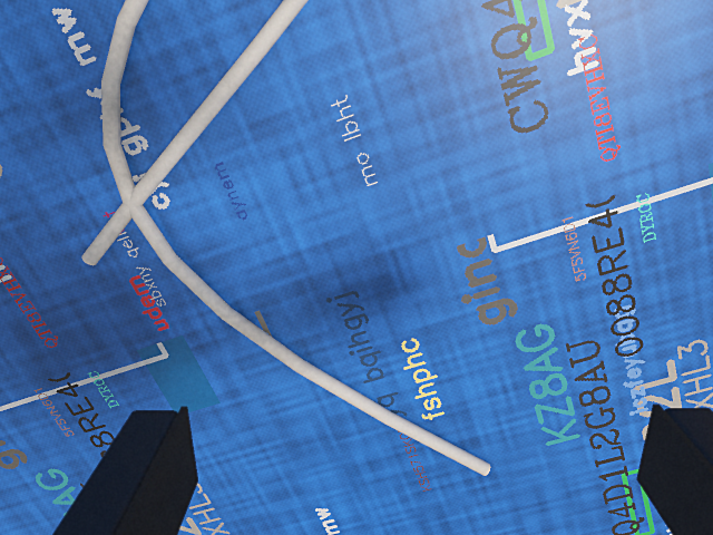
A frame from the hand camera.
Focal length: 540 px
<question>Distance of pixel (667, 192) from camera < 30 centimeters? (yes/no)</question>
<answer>Yes.</answer>
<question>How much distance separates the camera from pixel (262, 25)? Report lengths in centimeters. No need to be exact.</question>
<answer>Pixel (262, 25) lies at roughly 18 centimeters from the camera.</answer>
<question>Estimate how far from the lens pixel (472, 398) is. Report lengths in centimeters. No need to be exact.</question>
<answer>Pixel (472, 398) has a depth from the camera of 24 centimeters.</answer>
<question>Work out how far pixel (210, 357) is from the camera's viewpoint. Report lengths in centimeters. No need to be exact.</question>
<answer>Pixel (210, 357) is at a depth of 24 centimeters.</answer>
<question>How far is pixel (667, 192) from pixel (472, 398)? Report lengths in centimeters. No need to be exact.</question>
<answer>From pixel (667, 192) to pixel (472, 398) it is 12 centimeters.</answer>
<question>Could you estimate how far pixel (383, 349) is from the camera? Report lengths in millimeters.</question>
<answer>Relative to the camera, pixel (383, 349) sits at a depth of 234 millimeters.</answer>
